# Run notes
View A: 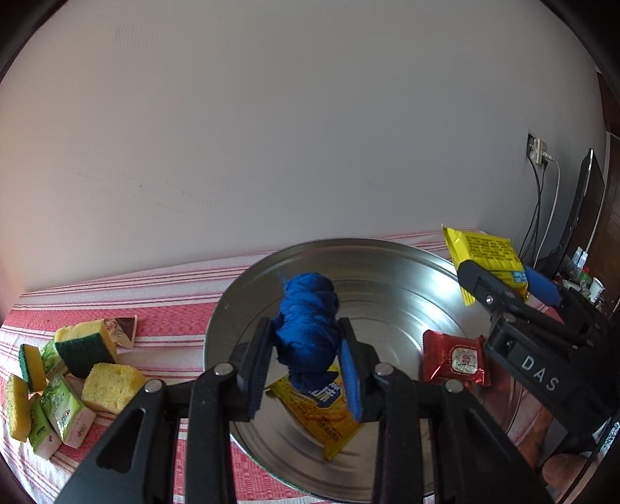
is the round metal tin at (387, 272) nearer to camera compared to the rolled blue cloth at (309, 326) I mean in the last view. no
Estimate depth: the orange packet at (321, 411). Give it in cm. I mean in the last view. 14.8 cm
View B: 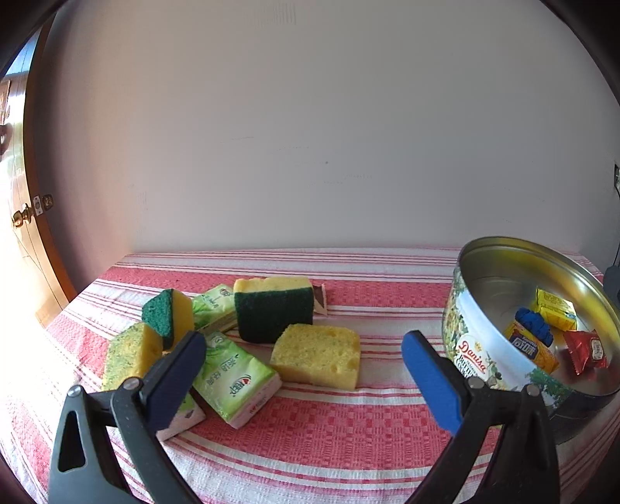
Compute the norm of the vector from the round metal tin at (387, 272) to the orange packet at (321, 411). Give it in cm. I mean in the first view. 19.3 cm
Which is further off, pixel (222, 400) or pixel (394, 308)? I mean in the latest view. pixel (394, 308)
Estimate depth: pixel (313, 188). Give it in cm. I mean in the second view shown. 35.3 cm
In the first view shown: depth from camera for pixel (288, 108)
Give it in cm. 26.7 cm
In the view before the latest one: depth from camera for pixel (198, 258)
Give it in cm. 35.9 cm
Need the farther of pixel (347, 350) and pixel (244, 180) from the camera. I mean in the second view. pixel (244, 180)
